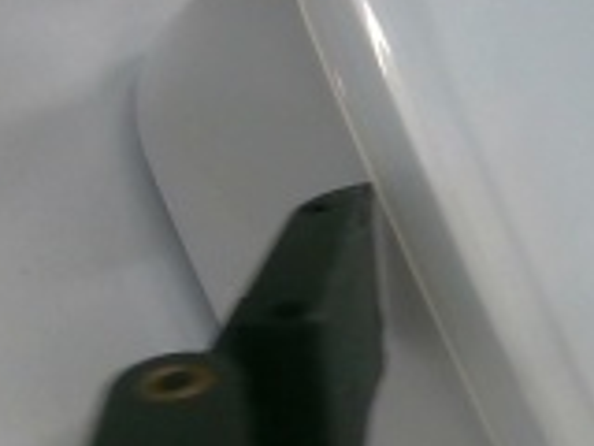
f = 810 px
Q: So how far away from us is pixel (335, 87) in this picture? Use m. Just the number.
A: 0.10
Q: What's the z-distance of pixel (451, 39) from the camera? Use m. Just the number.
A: 0.11
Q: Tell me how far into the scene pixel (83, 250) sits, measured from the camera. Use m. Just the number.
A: 0.14
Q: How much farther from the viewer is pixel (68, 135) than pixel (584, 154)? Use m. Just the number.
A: 0.02
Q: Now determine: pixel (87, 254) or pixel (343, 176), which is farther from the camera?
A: pixel (87, 254)
